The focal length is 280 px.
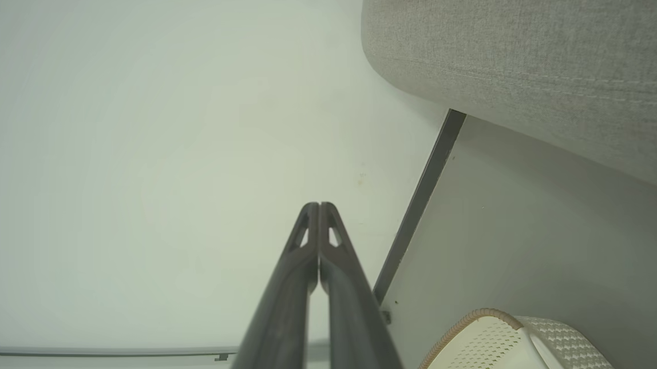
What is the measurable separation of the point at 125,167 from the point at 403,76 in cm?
55.4

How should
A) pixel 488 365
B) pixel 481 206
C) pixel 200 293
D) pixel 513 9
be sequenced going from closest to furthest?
1. pixel 513 9
2. pixel 488 365
3. pixel 481 206
4. pixel 200 293

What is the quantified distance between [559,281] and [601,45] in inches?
17.31

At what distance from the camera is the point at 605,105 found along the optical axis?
143 millimetres

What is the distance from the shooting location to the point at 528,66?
0.570ft

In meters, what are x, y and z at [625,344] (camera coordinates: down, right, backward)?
(0.213, 0.397, -0.329)

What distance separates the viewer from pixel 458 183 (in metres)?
0.67

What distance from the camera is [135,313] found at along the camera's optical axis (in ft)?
2.46

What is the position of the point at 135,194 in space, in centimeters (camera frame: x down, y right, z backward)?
(2.1, -41.1, -59.6)

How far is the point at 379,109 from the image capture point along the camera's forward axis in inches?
24.42

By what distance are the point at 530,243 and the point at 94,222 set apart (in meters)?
0.88

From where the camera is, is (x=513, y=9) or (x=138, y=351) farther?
(x=138, y=351)

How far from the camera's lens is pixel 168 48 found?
49.2cm

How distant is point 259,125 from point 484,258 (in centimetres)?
54.3

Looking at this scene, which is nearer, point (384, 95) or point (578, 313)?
point (578, 313)

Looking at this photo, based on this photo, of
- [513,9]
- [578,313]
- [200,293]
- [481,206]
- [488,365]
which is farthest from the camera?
[200,293]

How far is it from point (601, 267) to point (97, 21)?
857 mm

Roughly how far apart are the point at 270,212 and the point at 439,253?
1.434 ft

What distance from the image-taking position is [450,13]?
23.0 centimetres

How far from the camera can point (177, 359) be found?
0.83m

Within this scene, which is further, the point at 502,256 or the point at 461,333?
the point at 502,256

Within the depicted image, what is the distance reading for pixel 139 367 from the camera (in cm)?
78.1

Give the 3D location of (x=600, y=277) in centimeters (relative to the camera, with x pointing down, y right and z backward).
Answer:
(13.3, 39.1, -37.3)
